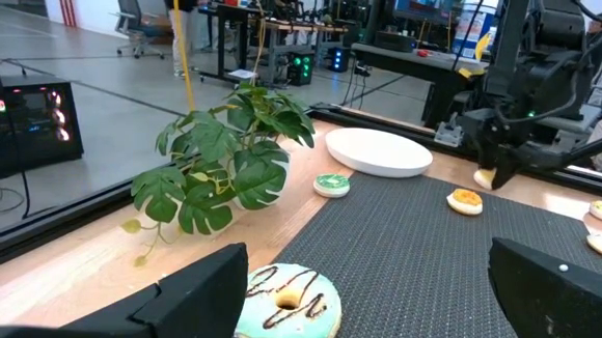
what's the in-plane offset to the pale donut at [289, 321] from the tool tip's line
4.2 cm to the left / 10.7 cm down
Ignoring left-right and up-down, how far ahead of the fingers along the approach axis is the pale donut at [289, 321]?
About 8.8 cm
